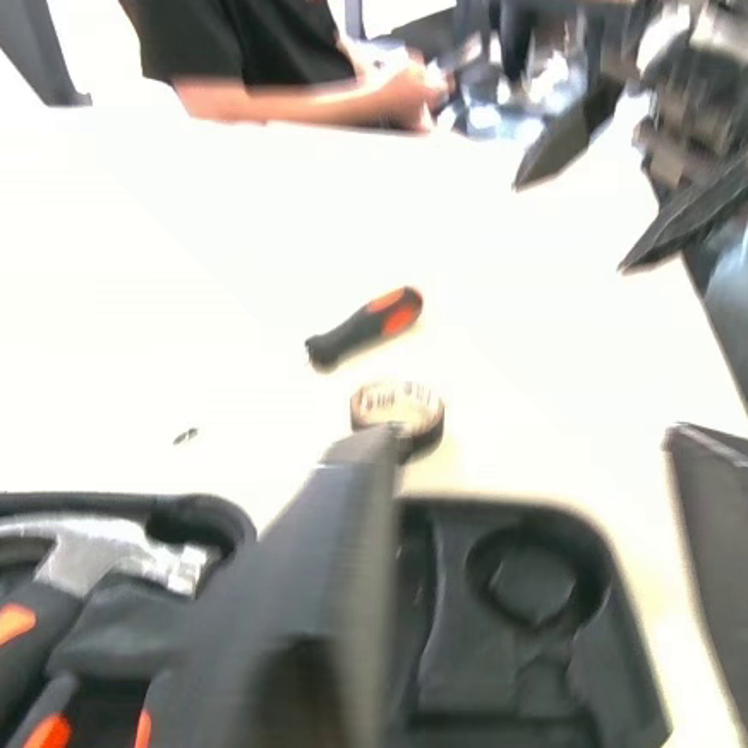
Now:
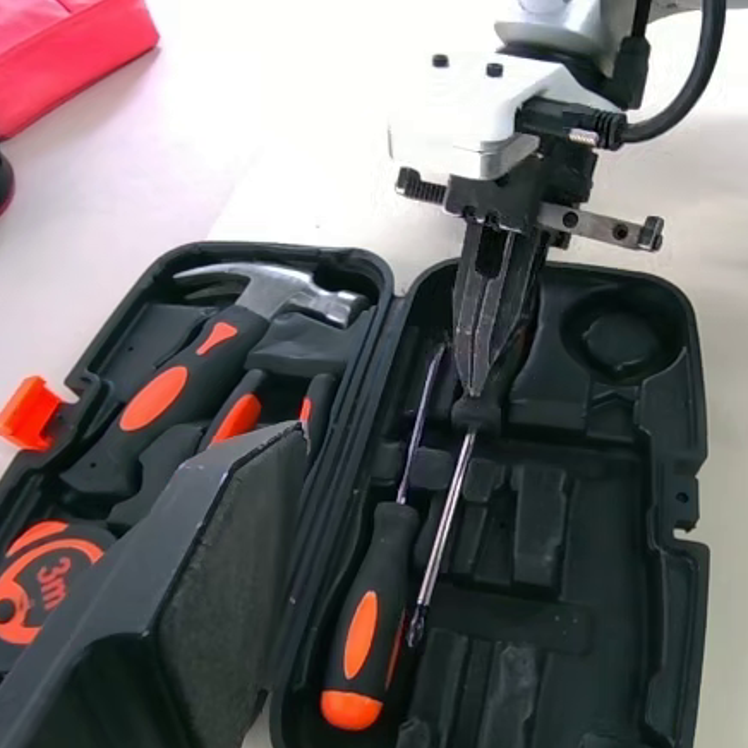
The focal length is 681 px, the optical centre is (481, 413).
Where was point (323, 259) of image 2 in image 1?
[160, 509]
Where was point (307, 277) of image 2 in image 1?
[139, 530]
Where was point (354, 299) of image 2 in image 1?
[204, 560]
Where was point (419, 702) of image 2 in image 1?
out of view
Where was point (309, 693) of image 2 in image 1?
out of view
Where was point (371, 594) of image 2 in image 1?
out of view
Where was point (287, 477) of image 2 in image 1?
on the gripper
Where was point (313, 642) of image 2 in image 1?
out of view
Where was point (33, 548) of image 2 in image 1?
out of view
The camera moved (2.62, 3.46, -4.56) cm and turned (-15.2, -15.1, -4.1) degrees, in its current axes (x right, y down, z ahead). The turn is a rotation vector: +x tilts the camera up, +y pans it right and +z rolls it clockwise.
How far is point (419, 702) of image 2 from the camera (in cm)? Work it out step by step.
Same point in image 1: out of view, so can't triangulate
Depth by eye ≈ 23.5 cm
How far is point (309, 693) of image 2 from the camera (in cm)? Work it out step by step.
Same point in image 1: out of view, so can't triangulate
Depth by eye ≈ 23.3 cm
